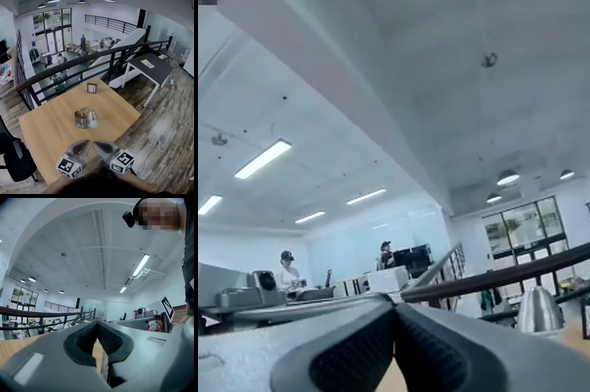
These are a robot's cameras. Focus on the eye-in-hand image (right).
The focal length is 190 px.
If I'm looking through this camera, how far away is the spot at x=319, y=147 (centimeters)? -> ~385.4 centimeters
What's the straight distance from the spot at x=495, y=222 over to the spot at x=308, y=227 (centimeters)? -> ~670.8 centimeters
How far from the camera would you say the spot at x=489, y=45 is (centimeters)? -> ~218.4 centimeters
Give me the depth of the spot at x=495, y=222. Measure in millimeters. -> ~6490 millimeters
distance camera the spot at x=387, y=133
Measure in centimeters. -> ~151.9 centimeters
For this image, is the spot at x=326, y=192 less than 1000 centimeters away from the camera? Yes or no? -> yes
